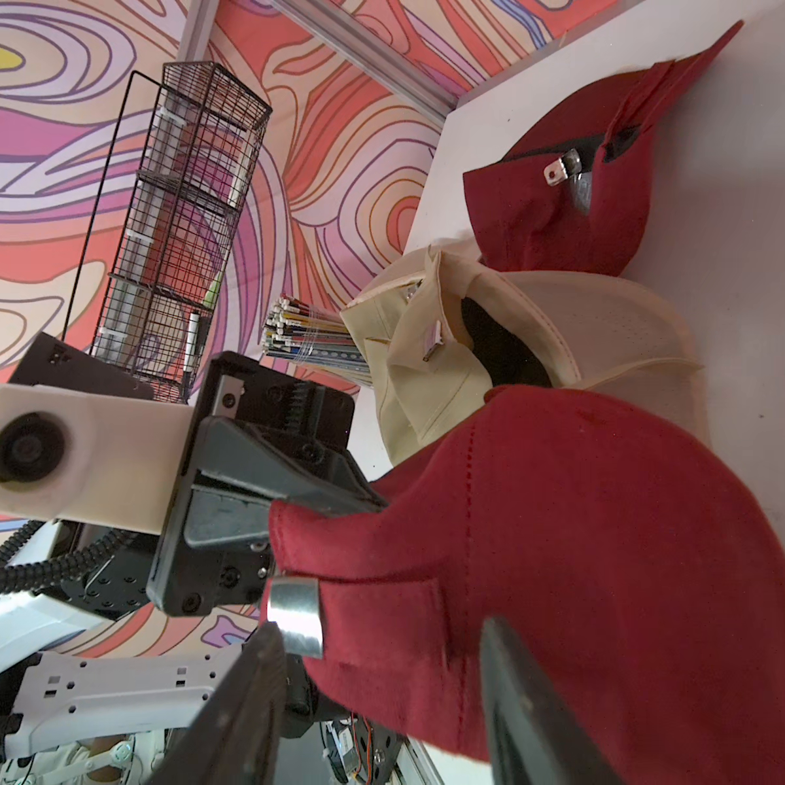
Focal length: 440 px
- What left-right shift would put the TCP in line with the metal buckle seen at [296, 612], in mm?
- 24mm to the left, roughly.
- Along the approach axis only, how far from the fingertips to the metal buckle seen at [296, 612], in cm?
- The metal buckle seen at [296, 612]: 1.6cm.
